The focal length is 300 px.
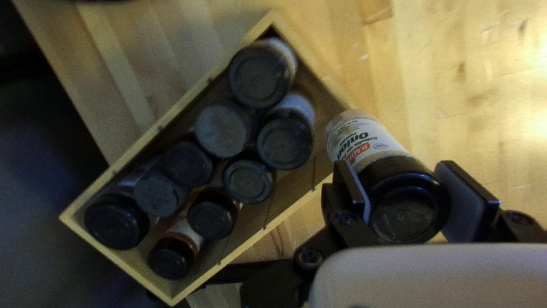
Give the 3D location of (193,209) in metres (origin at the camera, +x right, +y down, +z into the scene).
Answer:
(-0.070, 0.045, 0.269)

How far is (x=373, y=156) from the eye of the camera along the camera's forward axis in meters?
0.15

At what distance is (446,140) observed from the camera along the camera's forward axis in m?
0.32

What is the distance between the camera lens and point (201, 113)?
0.22 metres

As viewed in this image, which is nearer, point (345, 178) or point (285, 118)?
point (345, 178)

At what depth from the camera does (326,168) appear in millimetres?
294

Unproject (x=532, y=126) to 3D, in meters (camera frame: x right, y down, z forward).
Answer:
(0.261, -0.033, 0.300)

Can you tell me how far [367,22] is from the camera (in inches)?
11.13

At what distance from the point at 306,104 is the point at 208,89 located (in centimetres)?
9.2

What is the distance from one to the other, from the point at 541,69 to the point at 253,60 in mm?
272

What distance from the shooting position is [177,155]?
0.804 ft

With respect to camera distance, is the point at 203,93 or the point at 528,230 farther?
the point at 203,93

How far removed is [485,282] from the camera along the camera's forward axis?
7.0 centimetres

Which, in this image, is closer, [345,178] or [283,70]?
[345,178]

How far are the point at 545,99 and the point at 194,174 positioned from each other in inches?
13.27

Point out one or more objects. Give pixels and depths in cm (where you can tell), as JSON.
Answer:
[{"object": "spice box", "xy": [165, 131]}, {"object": "black-capped onion spice jar", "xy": [407, 197], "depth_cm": 13.4}]

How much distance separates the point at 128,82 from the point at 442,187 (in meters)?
0.34

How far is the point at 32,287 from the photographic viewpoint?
1.408ft
